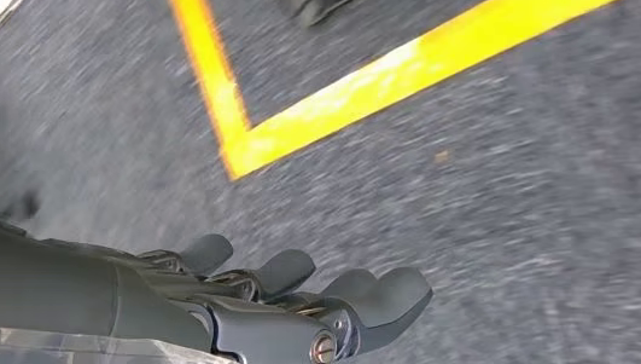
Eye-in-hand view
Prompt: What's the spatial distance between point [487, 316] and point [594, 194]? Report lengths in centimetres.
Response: approx. 21 cm

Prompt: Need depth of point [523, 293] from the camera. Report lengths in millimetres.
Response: approx. 699 mm

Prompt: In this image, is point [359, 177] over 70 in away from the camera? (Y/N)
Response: N

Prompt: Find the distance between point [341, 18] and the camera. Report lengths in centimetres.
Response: approx. 78 cm

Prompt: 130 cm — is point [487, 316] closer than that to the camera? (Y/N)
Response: Y

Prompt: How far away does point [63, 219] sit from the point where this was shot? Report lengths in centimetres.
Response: approx. 132 cm

